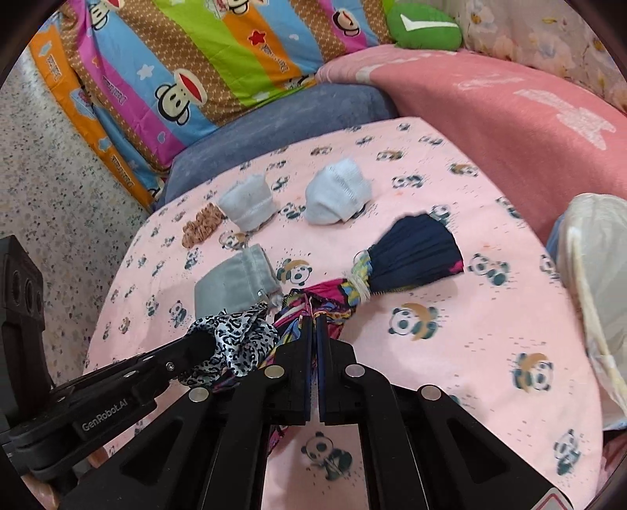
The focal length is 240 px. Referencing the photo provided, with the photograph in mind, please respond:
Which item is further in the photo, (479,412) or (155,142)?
(155,142)

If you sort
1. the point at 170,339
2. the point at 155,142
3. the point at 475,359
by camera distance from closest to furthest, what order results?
the point at 475,359 → the point at 170,339 → the point at 155,142

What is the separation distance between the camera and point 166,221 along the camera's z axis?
0.431m

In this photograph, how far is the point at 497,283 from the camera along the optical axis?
14.9 cm

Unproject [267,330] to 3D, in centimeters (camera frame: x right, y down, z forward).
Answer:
(-2.8, 3.9, 13.8)

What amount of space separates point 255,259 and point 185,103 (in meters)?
0.831

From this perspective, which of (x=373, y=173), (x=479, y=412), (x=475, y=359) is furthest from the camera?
(x=373, y=173)

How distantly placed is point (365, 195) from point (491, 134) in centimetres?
33.0

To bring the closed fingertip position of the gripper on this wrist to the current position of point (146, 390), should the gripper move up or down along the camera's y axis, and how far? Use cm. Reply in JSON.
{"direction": "down", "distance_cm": 1.9}

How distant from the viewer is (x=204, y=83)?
635 mm

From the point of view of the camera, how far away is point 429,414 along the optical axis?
55 mm

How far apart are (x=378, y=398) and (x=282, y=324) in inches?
3.36

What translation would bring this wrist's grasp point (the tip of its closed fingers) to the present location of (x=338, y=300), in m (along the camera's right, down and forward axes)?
(0.013, -0.015, 0.013)

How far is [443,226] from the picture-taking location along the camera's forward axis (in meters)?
0.146

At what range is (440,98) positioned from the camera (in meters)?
0.376

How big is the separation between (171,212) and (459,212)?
517mm

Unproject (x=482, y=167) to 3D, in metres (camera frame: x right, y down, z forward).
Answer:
(0.340, -0.197, 0.380)

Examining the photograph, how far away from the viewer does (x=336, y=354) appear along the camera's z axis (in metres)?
0.091

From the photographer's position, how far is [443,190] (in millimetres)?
226

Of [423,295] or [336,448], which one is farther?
[423,295]

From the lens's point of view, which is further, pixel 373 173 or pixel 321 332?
pixel 373 173

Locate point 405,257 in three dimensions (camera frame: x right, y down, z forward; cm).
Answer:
(5.7, -0.4, 14.6)

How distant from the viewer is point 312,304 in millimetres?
145

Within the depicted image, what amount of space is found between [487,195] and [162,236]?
51.3cm

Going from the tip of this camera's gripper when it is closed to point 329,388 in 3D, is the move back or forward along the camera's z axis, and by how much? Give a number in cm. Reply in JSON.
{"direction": "back", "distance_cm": 5.6}

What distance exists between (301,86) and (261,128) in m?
0.430

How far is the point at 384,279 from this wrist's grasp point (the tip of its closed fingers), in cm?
5.3
